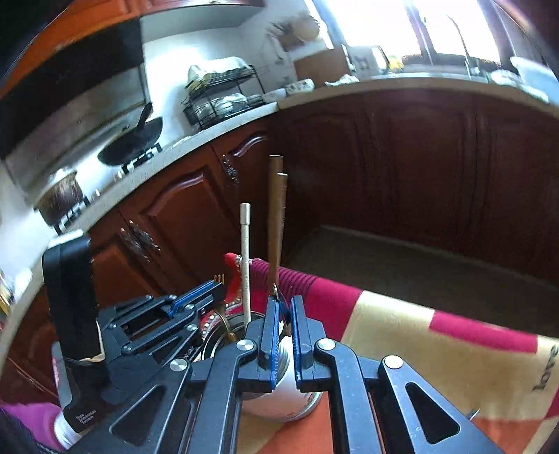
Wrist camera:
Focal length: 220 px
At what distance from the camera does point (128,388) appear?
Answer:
Roughly 71 mm
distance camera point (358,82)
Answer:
Roughly 548 mm
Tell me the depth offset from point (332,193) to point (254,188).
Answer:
Roughly -133 mm
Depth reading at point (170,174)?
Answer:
Roughly 613 mm
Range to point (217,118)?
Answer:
Roughly 989 mm
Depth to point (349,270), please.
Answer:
Roughly 973 mm
